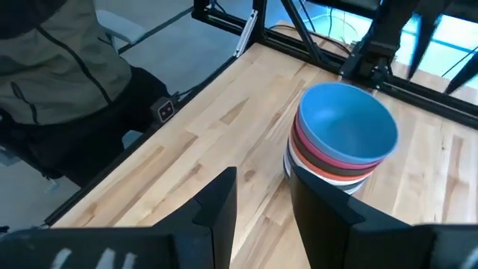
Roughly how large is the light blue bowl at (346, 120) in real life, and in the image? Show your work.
Physical size ≈ 14.8 cm
Edge pixels: (301, 100), (394, 147)
Apparent size = √((394 - 301)² + (147 - 100)²) = 104 px
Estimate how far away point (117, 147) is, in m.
0.907
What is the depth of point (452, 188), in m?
0.533
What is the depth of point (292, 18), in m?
0.712
